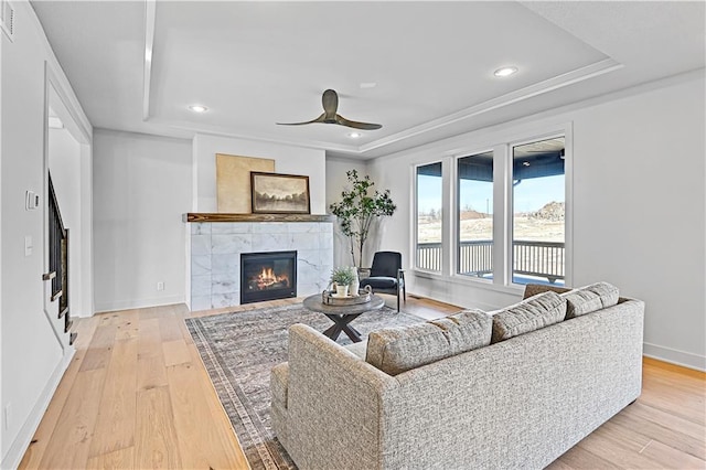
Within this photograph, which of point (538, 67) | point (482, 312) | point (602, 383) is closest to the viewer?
point (482, 312)

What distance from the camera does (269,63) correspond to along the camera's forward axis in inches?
120

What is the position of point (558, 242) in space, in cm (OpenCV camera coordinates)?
(236, 8, 412)

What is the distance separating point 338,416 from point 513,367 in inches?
31.1

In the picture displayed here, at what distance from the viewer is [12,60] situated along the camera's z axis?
1.90 m

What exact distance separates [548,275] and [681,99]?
2081mm

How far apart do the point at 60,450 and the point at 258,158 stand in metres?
4.25

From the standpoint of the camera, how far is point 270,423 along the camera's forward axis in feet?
7.13

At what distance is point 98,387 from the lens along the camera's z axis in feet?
8.83

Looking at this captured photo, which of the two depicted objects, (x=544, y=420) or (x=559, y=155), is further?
(x=559, y=155)

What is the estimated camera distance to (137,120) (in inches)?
174

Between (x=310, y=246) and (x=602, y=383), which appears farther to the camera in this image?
(x=310, y=246)

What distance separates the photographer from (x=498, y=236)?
4.71 m

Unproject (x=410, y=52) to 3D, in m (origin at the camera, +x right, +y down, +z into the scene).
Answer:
(0.46, -1.45, 2.85)

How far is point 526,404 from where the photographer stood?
1635mm

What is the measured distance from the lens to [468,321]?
1.60 meters

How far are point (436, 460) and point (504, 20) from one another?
2.60m

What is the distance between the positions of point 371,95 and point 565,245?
8.82 feet

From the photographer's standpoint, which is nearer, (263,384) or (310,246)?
(263,384)

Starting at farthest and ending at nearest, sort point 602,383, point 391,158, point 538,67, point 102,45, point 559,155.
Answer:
point 391,158
point 559,155
point 538,67
point 102,45
point 602,383

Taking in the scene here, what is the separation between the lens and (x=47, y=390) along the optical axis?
2.46 m

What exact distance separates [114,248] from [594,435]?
555cm

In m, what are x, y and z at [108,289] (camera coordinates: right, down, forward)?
(-3.33, 0.74, 4.89)
